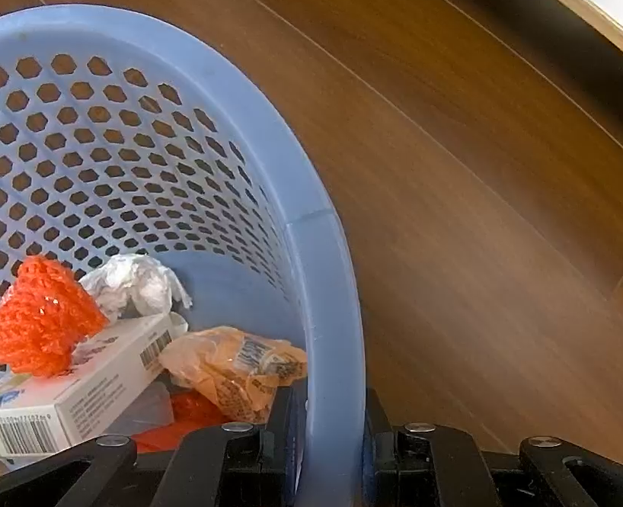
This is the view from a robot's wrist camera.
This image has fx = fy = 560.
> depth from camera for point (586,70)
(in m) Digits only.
0.481
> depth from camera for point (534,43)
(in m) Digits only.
0.488
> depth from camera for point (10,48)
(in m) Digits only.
0.166
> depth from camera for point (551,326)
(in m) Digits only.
0.385
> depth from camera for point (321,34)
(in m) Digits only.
0.472
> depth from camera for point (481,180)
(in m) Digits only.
0.426
